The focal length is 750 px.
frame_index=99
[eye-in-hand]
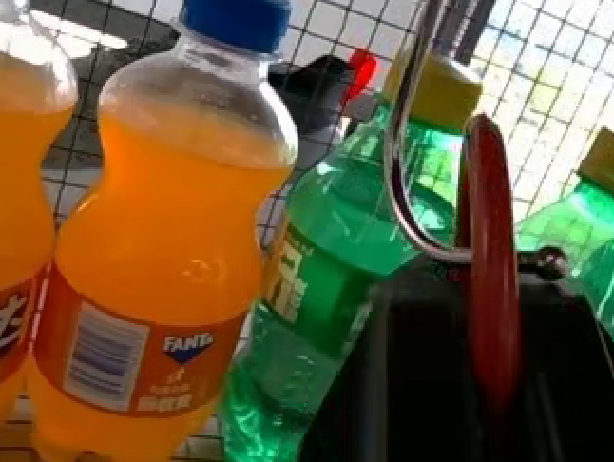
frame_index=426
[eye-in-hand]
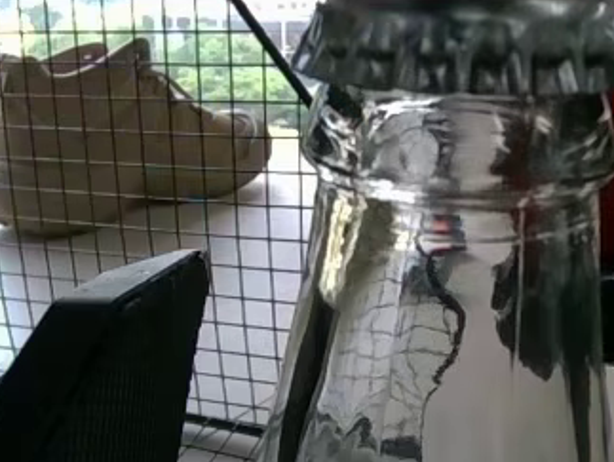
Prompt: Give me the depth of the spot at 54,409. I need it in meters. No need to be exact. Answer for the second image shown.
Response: about 0.06 metres

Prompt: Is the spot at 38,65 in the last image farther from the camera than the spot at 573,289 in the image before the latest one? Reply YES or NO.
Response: YES

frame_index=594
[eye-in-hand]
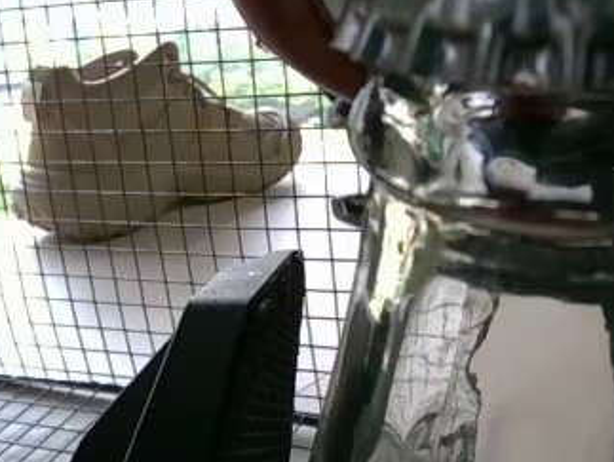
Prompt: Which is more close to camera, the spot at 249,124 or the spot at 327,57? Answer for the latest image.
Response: the spot at 327,57

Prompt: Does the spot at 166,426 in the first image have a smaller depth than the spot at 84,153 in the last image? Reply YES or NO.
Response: YES

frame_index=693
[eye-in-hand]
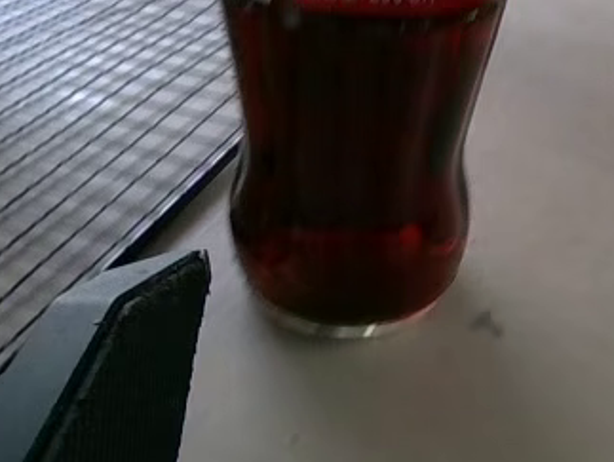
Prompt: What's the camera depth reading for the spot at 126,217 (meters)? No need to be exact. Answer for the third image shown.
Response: about 0.56 metres

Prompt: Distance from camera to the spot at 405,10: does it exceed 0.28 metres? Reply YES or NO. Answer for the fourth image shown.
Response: NO

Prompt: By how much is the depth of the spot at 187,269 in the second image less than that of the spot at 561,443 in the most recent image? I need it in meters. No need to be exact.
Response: 0.04 metres

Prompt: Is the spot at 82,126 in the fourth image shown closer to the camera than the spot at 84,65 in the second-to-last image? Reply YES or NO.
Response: YES

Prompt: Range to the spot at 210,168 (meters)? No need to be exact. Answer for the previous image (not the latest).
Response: about 0.61 metres

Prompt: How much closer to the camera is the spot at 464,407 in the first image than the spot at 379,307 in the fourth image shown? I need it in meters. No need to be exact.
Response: 0.11 metres

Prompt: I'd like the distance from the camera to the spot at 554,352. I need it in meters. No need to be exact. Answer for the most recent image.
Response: about 0.16 metres

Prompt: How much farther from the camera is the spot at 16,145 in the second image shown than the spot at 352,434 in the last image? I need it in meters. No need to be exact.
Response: 0.37 metres

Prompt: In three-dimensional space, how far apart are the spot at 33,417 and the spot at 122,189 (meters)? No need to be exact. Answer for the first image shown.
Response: about 0.09 metres

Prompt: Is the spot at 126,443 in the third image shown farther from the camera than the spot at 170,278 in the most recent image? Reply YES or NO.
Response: NO

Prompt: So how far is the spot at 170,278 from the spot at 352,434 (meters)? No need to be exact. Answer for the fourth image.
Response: about 0.07 metres

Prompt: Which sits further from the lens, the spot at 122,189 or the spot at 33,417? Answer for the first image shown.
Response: the spot at 33,417

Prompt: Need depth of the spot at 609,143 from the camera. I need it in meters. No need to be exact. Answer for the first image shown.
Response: about 0.23 metres

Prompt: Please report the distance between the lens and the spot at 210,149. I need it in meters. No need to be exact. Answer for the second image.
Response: about 0.62 metres

